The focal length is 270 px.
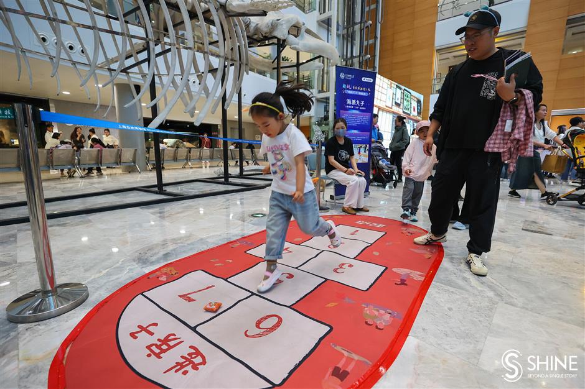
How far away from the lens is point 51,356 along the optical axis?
3.76ft

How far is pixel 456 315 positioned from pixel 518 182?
15.9 feet

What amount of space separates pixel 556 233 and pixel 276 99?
3.40 metres

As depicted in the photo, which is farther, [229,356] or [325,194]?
[325,194]

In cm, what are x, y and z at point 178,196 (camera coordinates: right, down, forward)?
(-187, 3, 439)

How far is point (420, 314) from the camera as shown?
144cm

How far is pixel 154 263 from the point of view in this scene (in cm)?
207

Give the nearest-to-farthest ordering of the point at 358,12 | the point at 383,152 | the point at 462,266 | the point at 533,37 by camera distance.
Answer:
1. the point at 462,266
2. the point at 383,152
3. the point at 533,37
4. the point at 358,12

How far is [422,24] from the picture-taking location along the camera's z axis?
15.2 metres

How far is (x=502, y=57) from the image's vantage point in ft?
6.06

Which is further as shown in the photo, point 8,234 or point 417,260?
point 8,234

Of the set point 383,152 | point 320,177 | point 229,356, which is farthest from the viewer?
point 383,152

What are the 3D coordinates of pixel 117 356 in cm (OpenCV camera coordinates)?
(-74, 68, 113)

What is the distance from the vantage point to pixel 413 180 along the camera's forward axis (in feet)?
10.9

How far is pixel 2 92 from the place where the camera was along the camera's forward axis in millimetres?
10117

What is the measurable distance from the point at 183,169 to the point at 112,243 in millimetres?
9171

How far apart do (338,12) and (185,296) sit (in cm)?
1731

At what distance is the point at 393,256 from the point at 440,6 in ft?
58.2

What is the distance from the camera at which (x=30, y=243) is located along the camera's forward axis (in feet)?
8.16

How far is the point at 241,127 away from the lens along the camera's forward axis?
6.39 meters

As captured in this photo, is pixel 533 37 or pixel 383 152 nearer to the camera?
pixel 383 152

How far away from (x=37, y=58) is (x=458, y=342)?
9.56m

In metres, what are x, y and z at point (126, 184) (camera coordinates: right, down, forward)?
(-3.96, -0.24, 6.39)
